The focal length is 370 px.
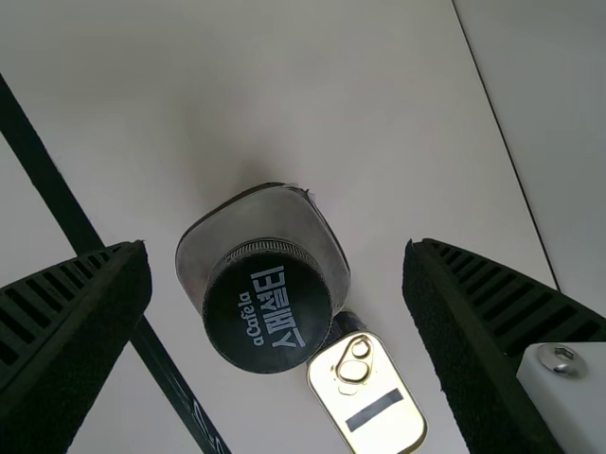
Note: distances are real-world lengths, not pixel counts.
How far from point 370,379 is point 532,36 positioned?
0.785 feet

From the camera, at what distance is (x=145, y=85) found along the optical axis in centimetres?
24.9

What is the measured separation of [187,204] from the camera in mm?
264

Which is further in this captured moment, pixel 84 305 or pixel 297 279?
pixel 297 279

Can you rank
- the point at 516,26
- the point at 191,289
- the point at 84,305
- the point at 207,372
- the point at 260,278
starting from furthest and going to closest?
the point at 207,372 → the point at 516,26 → the point at 191,289 → the point at 260,278 → the point at 84,305

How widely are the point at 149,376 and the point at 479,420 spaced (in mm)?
269

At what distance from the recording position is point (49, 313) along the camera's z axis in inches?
3.07

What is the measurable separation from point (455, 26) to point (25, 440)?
0.317m

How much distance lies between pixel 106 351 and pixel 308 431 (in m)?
0.257

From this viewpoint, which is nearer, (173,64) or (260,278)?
(260,278)

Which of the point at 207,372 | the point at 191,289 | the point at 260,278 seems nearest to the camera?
the point at 260,278

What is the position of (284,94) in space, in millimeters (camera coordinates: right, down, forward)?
(-13, -93, 261)

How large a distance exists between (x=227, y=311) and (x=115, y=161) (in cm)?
19.2

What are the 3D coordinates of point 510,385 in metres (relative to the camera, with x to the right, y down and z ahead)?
(0.035, 0.027, 0.062)

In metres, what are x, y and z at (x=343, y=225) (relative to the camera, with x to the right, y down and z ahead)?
(0.030, -0.001, 0.279)

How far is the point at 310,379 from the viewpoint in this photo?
0.245 meters

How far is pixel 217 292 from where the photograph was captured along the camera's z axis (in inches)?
4.31

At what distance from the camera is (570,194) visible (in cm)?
25.5

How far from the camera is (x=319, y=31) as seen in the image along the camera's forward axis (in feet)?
0.845

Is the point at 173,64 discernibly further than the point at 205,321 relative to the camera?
Yes

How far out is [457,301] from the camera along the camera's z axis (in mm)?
83

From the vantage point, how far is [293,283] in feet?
0.365

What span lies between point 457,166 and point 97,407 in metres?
0.328
